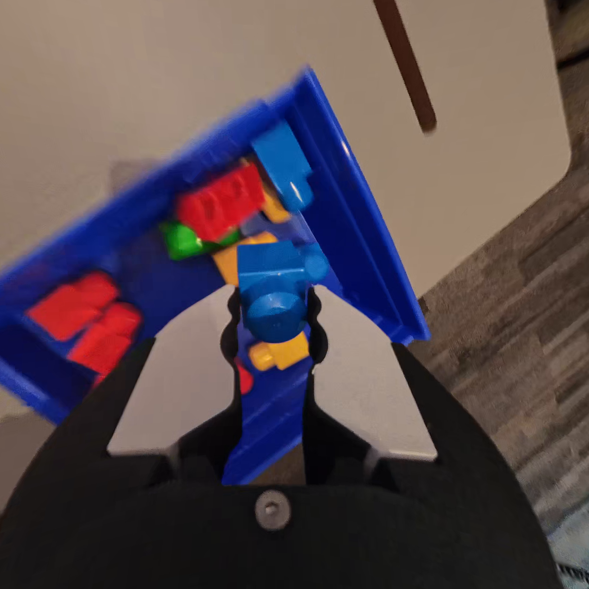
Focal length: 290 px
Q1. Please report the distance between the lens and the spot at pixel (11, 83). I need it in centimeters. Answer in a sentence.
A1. That's 20.1 cm.

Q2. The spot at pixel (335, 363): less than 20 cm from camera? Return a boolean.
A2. true

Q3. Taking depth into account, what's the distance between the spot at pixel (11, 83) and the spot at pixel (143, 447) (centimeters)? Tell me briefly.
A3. Approximately 28.6 cm.

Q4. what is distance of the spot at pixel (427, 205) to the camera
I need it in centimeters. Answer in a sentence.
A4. That's 34.5 cm.

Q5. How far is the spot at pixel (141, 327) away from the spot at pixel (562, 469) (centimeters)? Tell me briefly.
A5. Somewhere around 295.5 cm.

